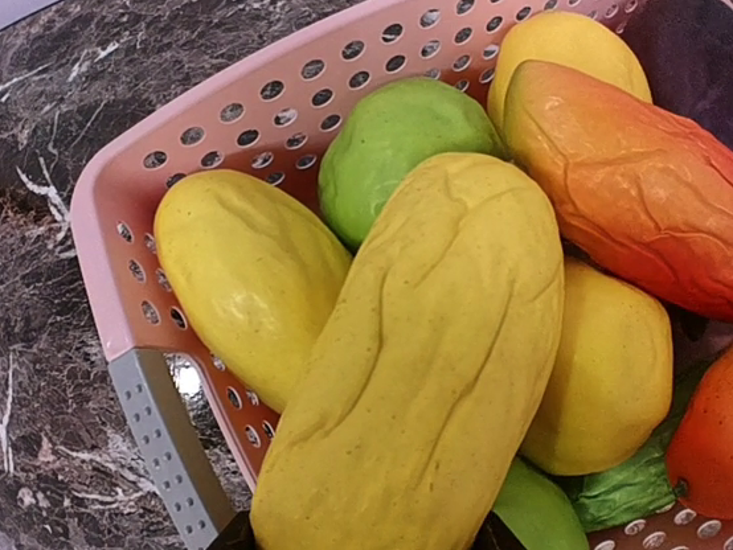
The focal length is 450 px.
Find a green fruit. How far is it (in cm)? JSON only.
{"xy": [414, 119], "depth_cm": 12.4}
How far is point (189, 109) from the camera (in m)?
0.121
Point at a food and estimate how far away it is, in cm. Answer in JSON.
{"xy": [402, 426], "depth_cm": 7.7}
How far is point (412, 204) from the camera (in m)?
0.096
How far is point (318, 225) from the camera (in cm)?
13.2
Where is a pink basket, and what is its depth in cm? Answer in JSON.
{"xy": [265, 118], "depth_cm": 14.1}
